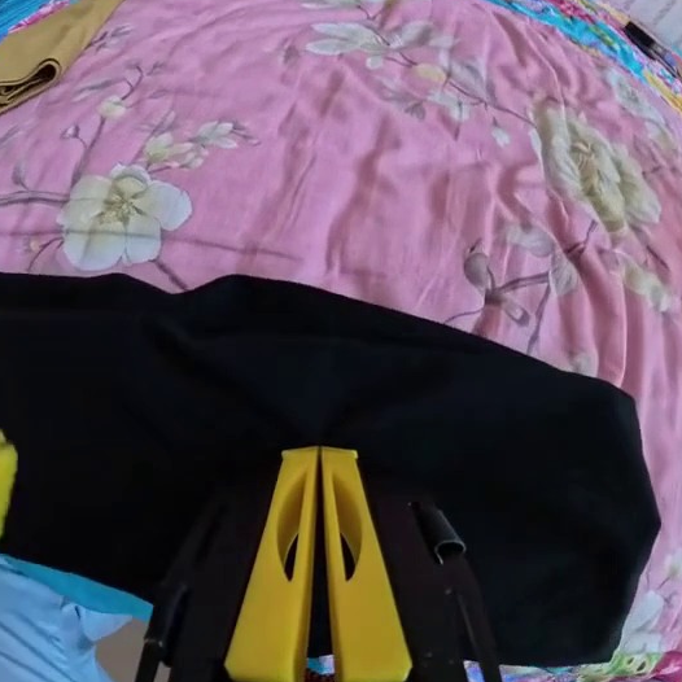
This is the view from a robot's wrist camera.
How far does point [501, 269] lie from the point of view of this shot in cm? Just the number. Answer: 25.9
Point [422, 134] or point [533, 315]: which one is nearer the camera? Answer: point [533, 315]
How far is point [568, 353] away from point [21, 243] in cm? Just the number. Answer: 42.7
Give me the range from the camera to point [568, 353]. Use cm. Just the number. Answer: 24.8
